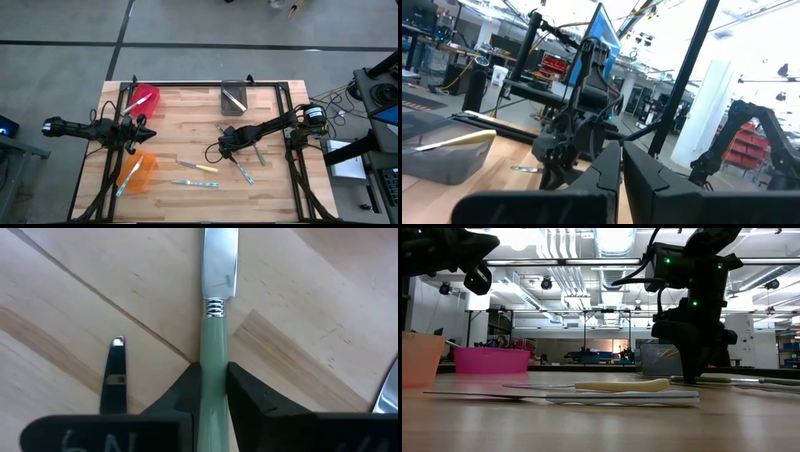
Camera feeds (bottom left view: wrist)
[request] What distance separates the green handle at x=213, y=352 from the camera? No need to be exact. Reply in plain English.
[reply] The z-distance from the camera to the green handle at x=213, y=352 is 9 cm.
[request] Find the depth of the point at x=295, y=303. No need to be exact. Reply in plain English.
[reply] The picture puts the point at x=295, y=303 at a depth of 10 cm.
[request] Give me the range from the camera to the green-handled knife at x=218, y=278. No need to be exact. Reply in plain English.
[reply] The depth of the green-handled knife at x=218, y=278 is 10 cm.
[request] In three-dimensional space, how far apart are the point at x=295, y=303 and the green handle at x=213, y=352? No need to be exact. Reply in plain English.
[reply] The point at x=295, y=303 and the green handle at x=213, y=352 sit about 5 cm from each other.
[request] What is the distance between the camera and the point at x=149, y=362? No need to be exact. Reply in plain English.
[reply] The scene depth at the point at x=149, y=362 is 10 cm.
